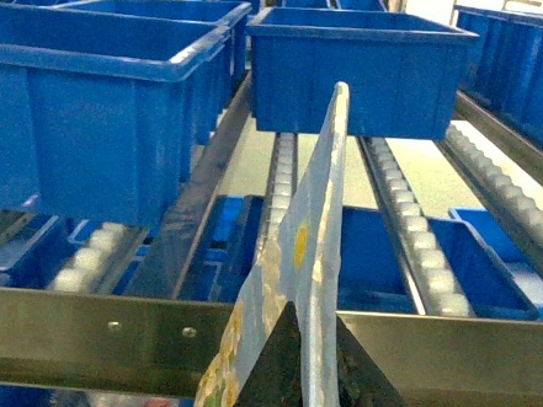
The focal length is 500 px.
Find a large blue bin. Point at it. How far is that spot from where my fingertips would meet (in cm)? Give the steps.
Where the fingertips would meet: pixel (309, 316), depth ≈ 10.1 cm
Large blue bin: pixel (399, 62), depth ≈ 74.3 cm
Ahead = object depth - fingertip depth = 74.3 - 10.1 = 64.2 cm
Right of the fingertips ≈ 19.3 cm
Down from the fingertips ≈ -23.9 cm
Distance = √(ahead² + right² + down²) = √(64.2² + 19.3² + (-23.9)²) = 71.2 cm
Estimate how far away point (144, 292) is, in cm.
39.1
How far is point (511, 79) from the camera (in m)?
0.846
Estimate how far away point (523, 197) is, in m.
0.624
